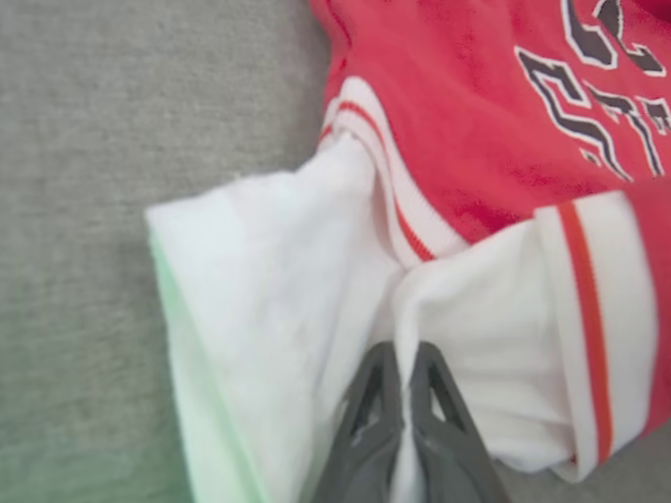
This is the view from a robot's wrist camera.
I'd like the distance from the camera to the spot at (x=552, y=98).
Roughly 15.9 cm.
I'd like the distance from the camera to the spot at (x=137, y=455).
Roughly 8.1 cm.
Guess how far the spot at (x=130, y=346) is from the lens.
8.8 cm from the camera.
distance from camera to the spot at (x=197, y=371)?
Around 8.2 cm.
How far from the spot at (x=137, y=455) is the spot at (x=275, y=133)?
Just about 7.4 cm.
